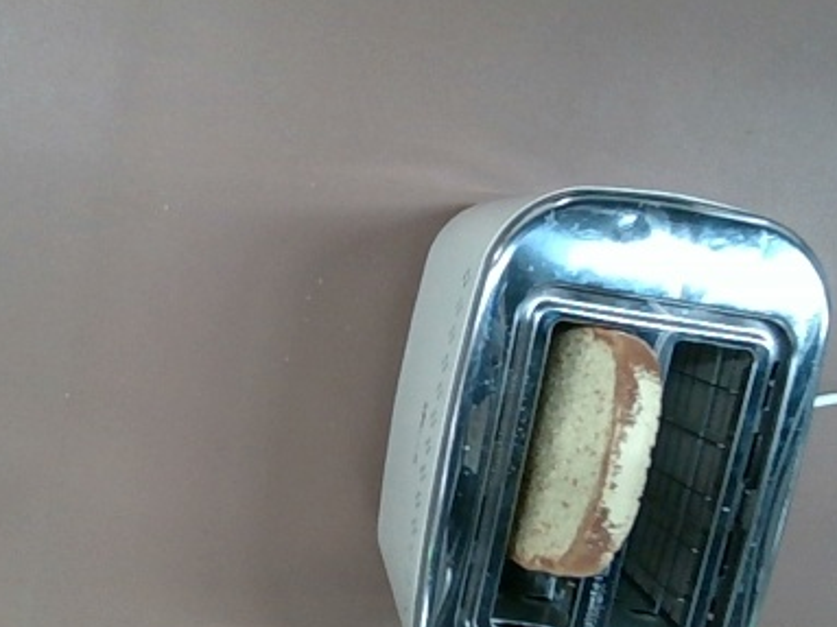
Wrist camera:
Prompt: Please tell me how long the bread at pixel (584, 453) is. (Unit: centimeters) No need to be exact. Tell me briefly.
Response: The span of the bread at pixel (584, 453) along its longest direction is 10 cm.

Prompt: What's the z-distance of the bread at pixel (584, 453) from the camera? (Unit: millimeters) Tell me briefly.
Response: The bread at pixel (584, 453) lies at roughly 336 mm from the camera.

